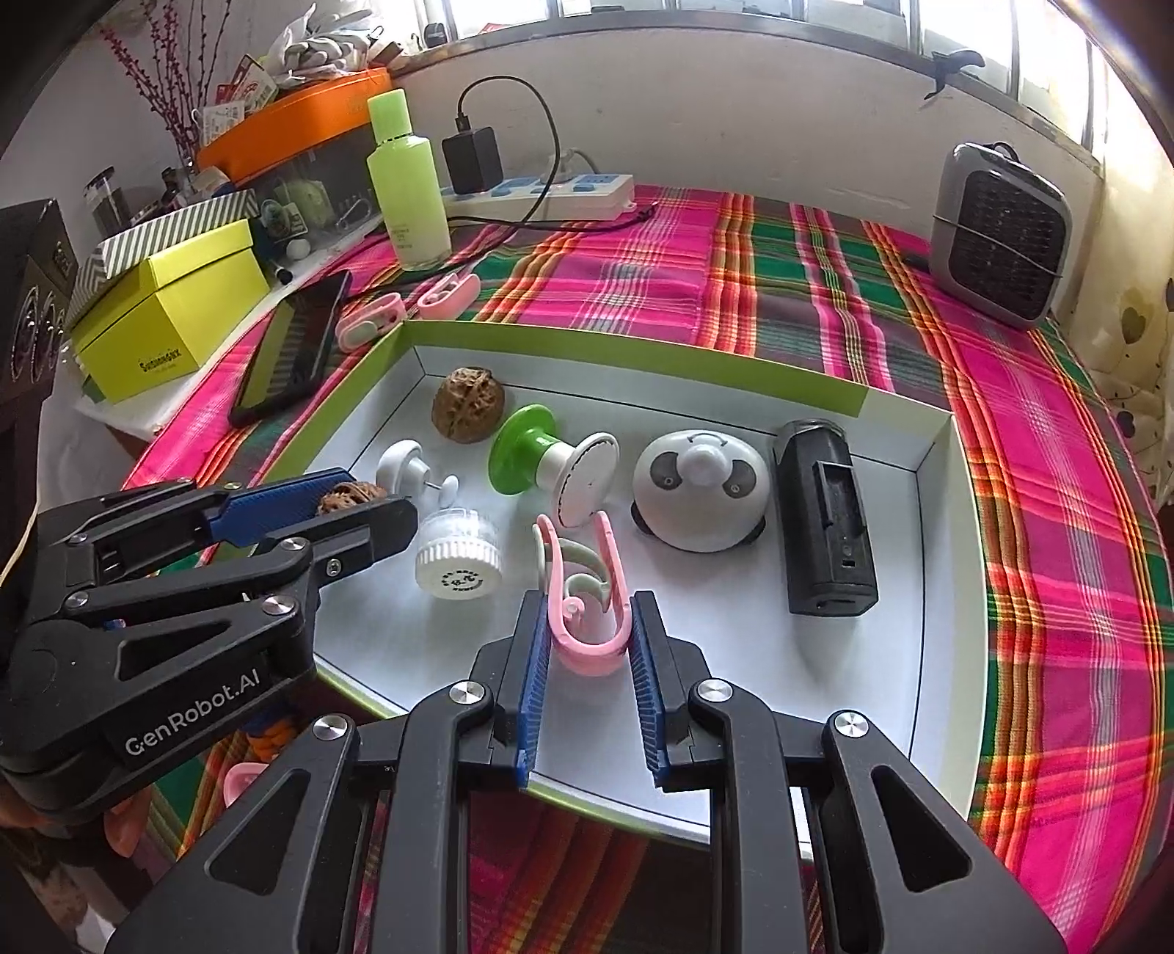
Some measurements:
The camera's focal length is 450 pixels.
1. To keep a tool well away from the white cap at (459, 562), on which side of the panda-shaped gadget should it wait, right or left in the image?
right
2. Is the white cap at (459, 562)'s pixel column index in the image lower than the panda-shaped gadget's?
yes
